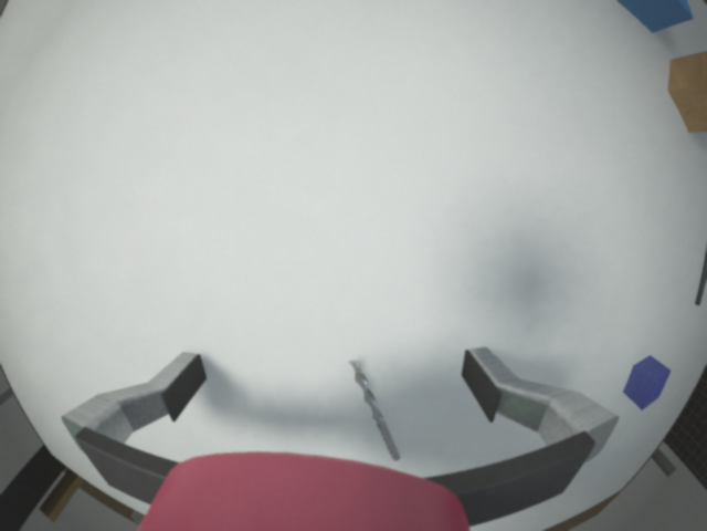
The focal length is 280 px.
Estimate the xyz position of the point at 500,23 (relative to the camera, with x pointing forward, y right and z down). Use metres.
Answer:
(0.068, 0.056, -0.092)

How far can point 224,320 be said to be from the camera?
97 mm

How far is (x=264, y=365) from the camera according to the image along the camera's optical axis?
10.2cm

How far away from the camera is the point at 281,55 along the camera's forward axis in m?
0.07

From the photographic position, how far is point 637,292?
0.316ft

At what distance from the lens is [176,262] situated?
0.300 ft

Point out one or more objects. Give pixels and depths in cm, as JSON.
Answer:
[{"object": "block", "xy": [642, 379], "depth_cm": 9.9}]

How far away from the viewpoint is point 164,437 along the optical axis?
0.12 m

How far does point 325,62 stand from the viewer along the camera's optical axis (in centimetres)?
7.4

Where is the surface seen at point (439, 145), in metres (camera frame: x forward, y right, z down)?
(0.082, 0.028, -0.039)

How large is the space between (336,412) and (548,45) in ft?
0.59

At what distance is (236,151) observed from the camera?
8.2 centimetres

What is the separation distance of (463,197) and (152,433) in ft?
0.68
